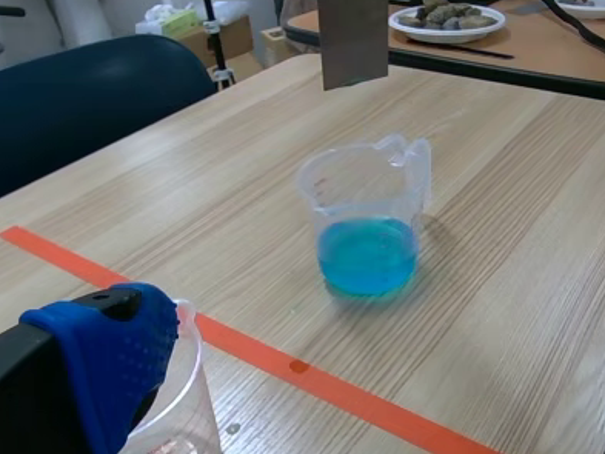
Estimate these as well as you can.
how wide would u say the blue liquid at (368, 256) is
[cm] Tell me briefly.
Just about 7.1 cm.

